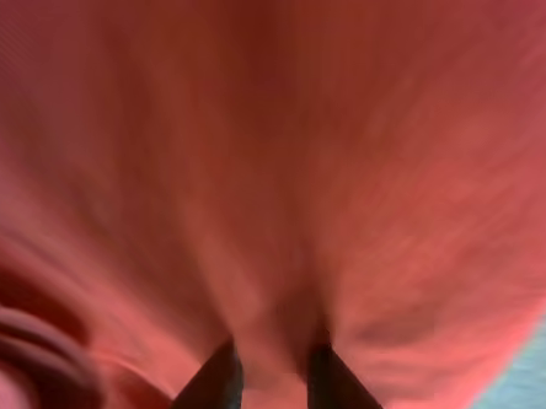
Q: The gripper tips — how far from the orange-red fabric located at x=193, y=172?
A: 52 millimeters
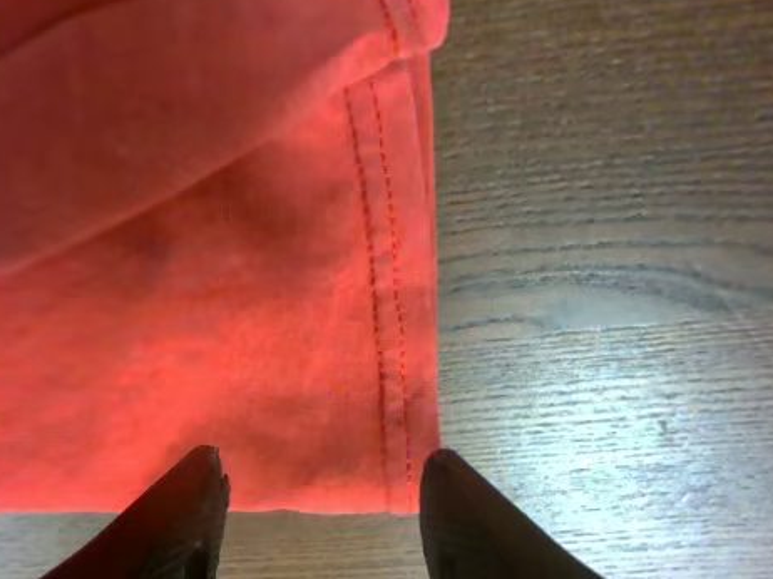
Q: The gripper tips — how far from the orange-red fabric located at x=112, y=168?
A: 84 millimeters
